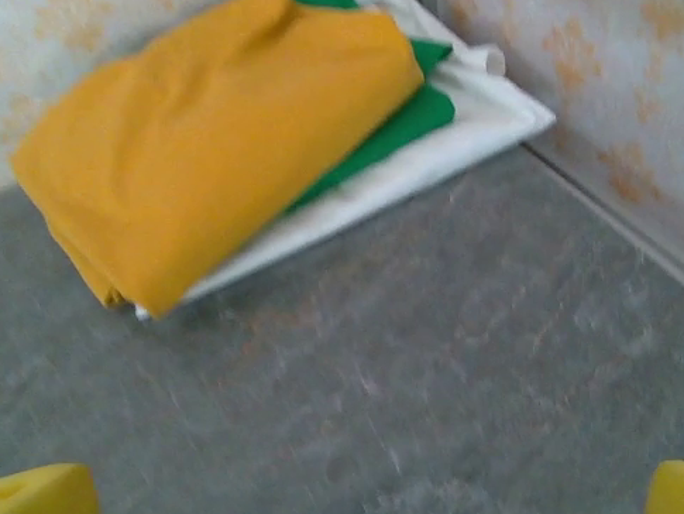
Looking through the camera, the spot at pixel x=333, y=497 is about 24.1 centimeters away.
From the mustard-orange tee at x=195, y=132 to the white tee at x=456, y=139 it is 16.5 centimeters.
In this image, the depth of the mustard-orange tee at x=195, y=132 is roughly 33.0 centimeters.
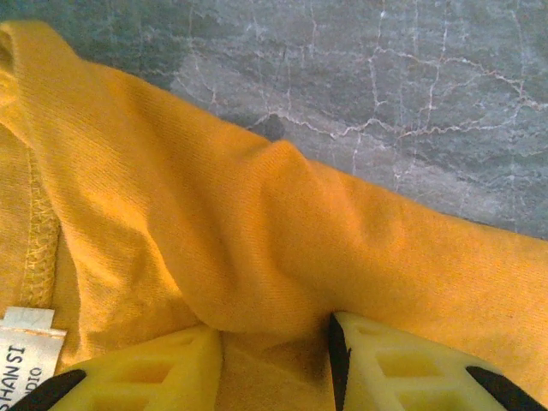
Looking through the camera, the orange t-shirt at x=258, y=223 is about 8.3 centimeters away.
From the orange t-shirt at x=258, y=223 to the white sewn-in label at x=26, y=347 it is 7.2 centimeters.
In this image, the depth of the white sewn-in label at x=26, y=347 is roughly 9.1 centimeters.
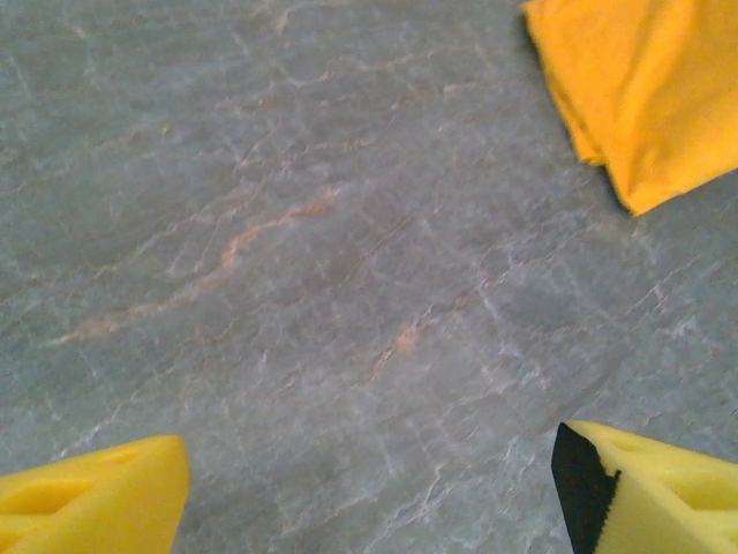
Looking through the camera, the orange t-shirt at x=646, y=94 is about 34.5 centimeters away.
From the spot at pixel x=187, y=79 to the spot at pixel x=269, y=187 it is 10.0 centimeters.
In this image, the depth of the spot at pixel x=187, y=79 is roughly 30.4 centimeters.
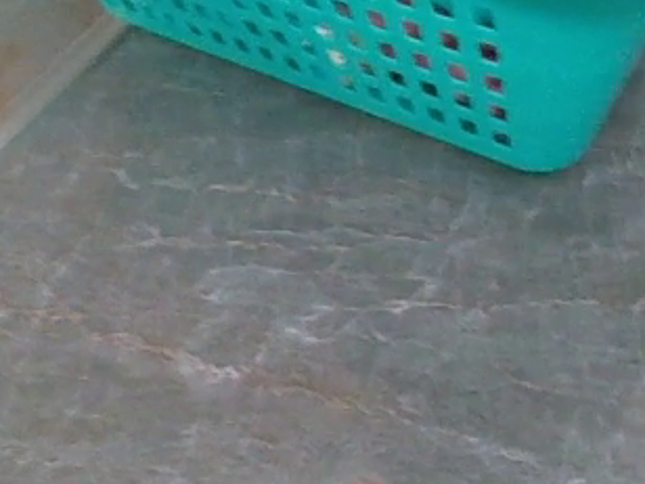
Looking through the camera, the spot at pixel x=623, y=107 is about 26.0 centimeters away.
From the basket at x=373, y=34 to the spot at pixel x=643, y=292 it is 10.0 centimeters.
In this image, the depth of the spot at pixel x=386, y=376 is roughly 21.7 centimeters.
